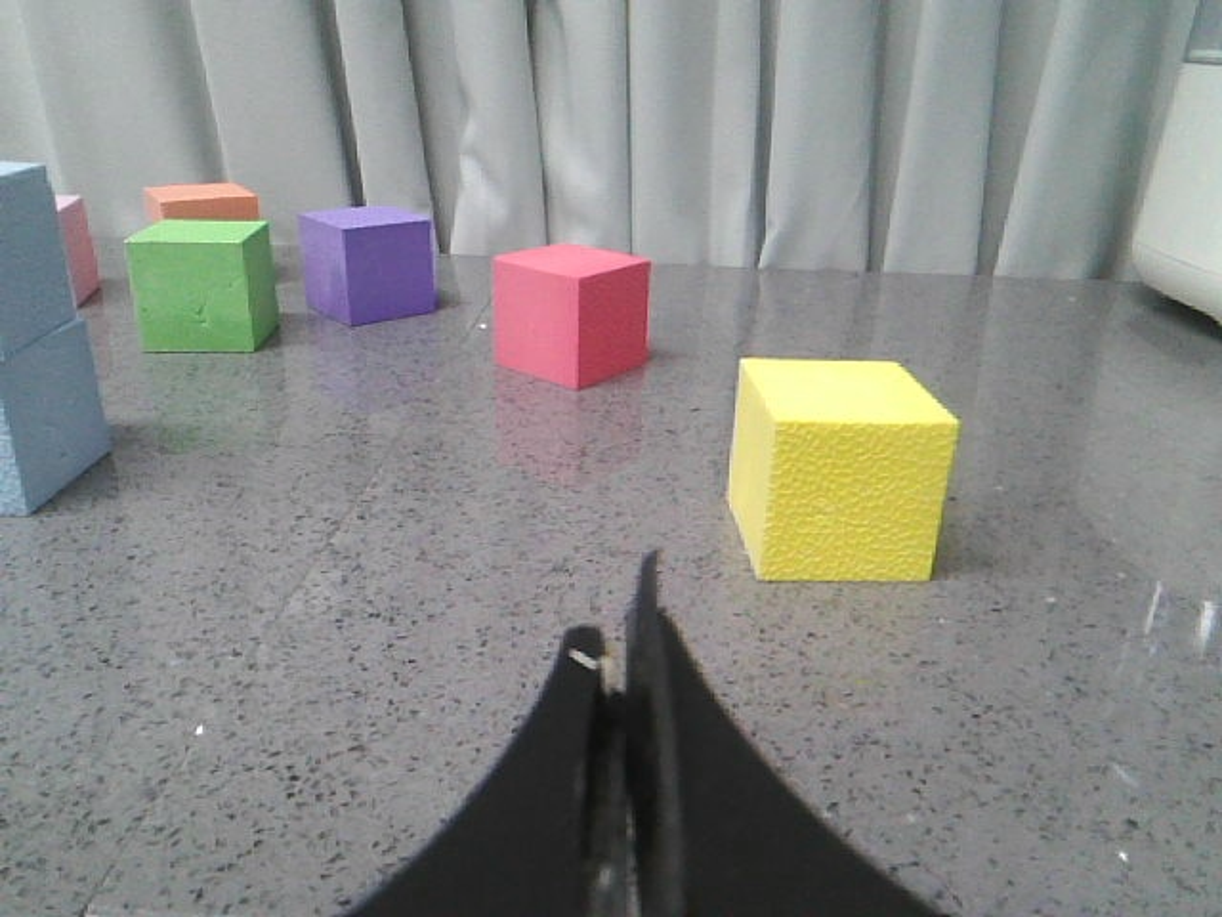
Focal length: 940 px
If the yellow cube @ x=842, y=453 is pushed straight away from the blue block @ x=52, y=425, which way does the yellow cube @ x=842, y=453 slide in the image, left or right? Right.
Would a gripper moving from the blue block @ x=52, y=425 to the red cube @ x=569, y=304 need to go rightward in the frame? Yes.
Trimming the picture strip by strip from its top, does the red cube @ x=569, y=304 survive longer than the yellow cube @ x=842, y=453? No.
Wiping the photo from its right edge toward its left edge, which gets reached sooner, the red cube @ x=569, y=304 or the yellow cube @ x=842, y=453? The yellow cube.
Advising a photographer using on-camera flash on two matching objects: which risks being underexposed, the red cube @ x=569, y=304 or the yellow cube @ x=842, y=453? The red cube.
